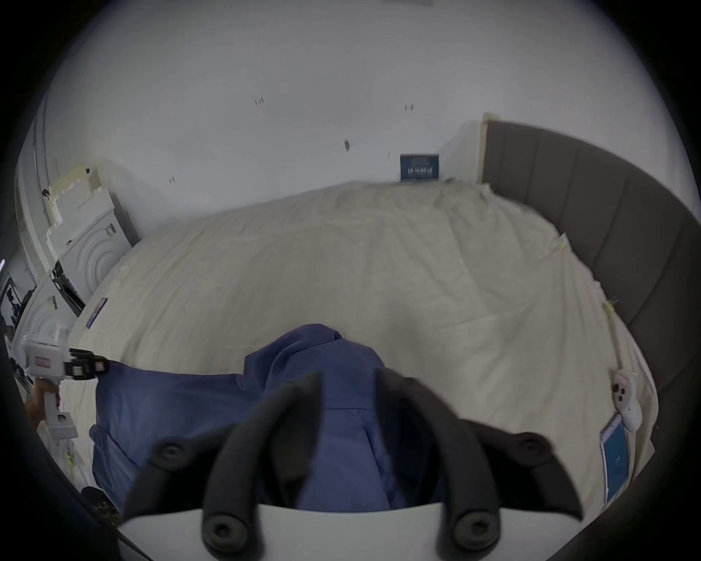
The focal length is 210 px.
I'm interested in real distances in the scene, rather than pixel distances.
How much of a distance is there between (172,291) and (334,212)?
512 mm

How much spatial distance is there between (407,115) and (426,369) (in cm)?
90.8

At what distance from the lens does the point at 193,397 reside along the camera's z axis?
201 mm

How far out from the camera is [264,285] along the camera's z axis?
382mm

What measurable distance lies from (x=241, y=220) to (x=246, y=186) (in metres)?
0.30

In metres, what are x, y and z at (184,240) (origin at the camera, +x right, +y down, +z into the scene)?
(-0.681, -0.165, 0.662)

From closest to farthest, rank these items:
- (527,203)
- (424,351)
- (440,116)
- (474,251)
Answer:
(424,351), (474,251), (527,203), (440,116)

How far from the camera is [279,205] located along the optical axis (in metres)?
0.75

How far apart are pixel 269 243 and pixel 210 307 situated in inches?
8.86

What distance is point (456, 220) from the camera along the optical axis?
0.46m

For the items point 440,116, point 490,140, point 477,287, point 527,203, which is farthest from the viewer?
point 440,116

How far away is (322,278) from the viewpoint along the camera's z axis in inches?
14.76

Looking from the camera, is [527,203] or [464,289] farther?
[527,203]

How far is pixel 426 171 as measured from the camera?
814 millimetres

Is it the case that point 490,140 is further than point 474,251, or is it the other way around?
point 490,140

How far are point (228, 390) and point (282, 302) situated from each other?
0.17m

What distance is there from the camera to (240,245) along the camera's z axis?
526 mm

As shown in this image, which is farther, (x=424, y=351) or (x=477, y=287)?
(x=477, y=287)

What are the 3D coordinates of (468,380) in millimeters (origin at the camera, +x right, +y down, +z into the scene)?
(142, 121, 207)

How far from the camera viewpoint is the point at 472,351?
9.11 inches

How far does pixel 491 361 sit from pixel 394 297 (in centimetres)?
17.3

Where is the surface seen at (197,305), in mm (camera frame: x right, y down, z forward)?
(-325, 53, 362)

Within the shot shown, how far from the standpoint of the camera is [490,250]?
36.1 centimetres
